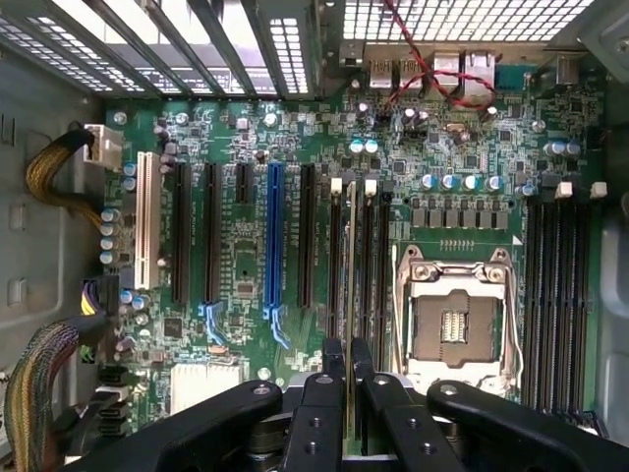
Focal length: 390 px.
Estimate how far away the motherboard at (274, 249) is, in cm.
24.7
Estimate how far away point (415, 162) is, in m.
0.246
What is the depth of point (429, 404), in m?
0.102
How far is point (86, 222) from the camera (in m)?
0.246
